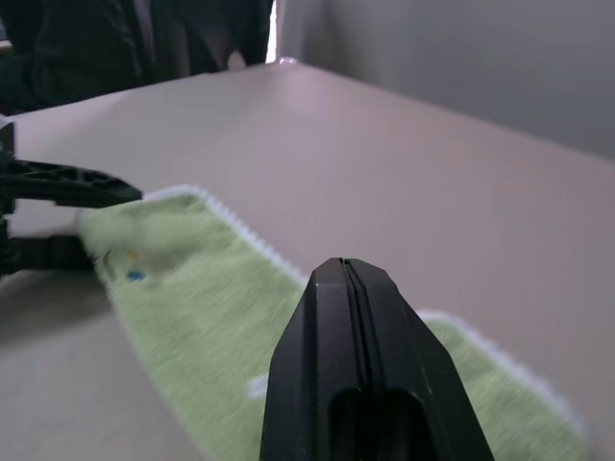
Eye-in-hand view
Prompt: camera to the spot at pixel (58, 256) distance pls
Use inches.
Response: It's roughly 9.6 in from the lens.

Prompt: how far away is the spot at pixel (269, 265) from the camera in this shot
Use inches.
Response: 10.0 in.

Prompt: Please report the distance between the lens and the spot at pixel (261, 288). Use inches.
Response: Somewhere near 9.3 in.

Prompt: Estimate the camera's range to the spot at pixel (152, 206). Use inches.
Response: The camera is 11.6 in from the spot at pixel (152, 206).

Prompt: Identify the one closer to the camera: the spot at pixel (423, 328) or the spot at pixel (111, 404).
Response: The spot at pixel (423, 328), it seems.

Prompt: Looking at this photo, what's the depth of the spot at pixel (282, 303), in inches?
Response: It's about 8.9 in away.

